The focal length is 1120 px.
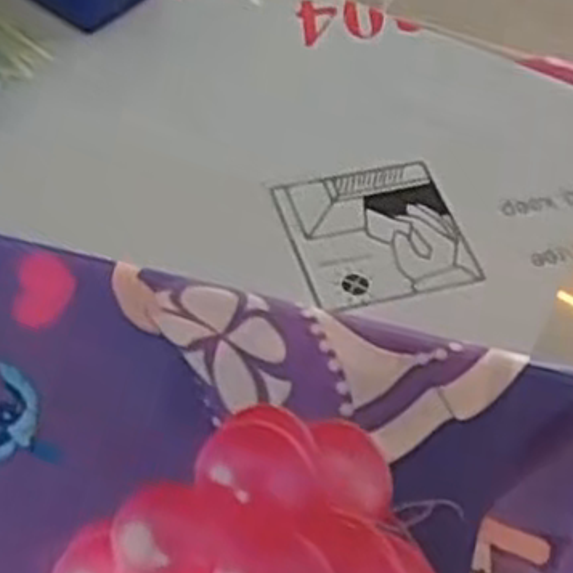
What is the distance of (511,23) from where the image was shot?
140.0cm

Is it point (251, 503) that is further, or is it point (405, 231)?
point (405, 231)

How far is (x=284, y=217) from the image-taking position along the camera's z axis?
612mm

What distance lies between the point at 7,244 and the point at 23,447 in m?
0.108

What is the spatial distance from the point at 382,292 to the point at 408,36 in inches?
7.56

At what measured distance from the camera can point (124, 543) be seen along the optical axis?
488 millimetres

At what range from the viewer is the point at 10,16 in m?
0.682

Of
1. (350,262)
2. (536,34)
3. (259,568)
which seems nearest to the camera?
(259,568)

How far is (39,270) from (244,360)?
0.111 meters

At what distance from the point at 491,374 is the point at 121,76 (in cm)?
29.8

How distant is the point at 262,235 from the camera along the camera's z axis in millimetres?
601

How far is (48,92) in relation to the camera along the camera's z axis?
66.2 centimetres

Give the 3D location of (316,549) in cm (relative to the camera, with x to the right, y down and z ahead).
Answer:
(1.3, 11.4, 49.6)

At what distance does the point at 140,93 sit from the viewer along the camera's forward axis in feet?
2.202

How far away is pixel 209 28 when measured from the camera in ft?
2.271

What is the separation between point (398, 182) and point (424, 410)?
0.161m

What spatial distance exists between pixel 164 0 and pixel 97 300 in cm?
24.2

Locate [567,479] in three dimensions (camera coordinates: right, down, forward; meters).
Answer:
(0.128, 0.087, 0.513)

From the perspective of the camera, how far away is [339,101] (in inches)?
26.87

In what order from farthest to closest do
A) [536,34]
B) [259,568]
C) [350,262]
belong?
[536,34], [350,262], [259,568]

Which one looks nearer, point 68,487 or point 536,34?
point 68,487

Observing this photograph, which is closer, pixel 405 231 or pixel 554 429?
pixel 554 429

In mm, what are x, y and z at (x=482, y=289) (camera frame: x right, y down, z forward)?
(103, 2, 588)
